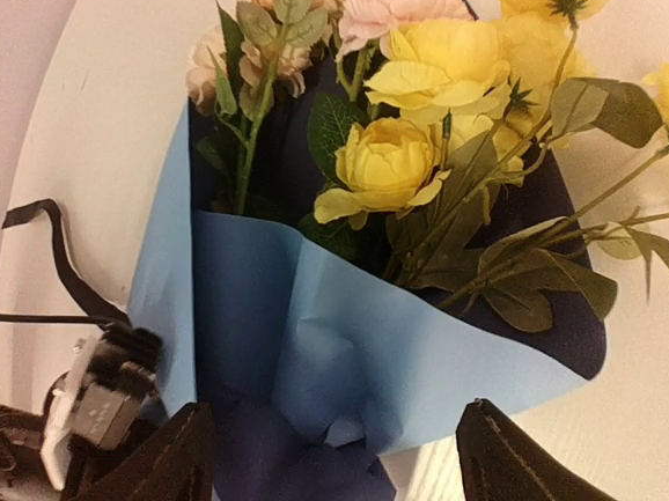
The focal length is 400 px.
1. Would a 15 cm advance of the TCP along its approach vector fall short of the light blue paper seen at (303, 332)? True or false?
False.
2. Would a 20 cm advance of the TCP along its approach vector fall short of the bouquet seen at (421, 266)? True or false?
False.
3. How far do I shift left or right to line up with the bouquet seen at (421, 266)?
4.0 cm right.
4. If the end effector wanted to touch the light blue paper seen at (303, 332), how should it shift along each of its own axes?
1.6 cm left; 2.9 cm down; 6.8 cm forward.
